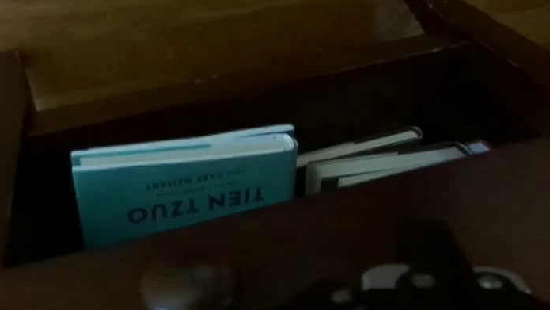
So how far is the teal book @ (183,189) from the point at (300,164)? Tell me briefly. -> roughly 11.3 centimeters
Camera-to-point at (346,112) range? Tell me briefly. -> Somewhere near 50.7 centimeters.
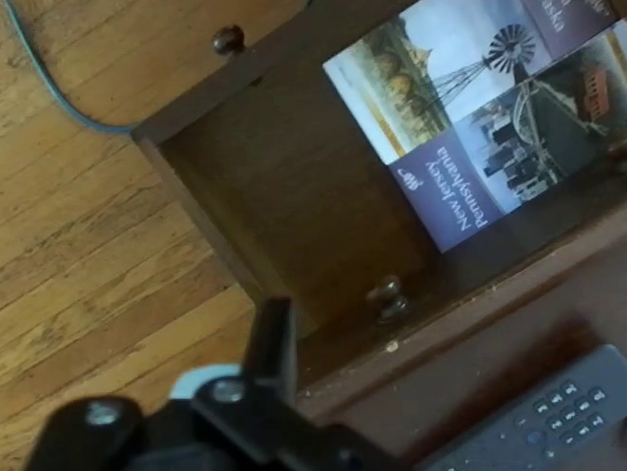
So how far is the drawer @ (285,193) from the remote @ (545,416)? Tell me briefly. -> roughly 28.7 centimeters
Camera-to-remote @ (545,416) range? Tell me briefly. -> Somewhere near 38.8 centimeters.
